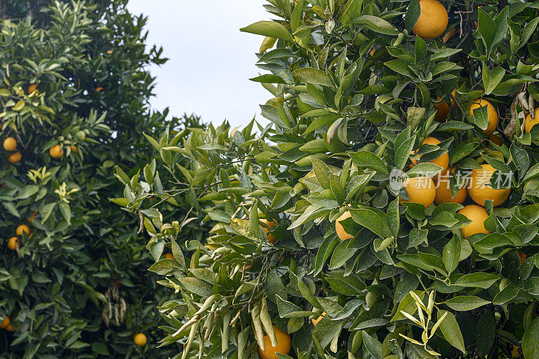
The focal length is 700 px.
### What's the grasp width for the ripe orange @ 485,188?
7.1 cm.

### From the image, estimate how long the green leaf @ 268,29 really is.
8.9 cm.

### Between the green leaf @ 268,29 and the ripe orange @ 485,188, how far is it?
47.1 cm.

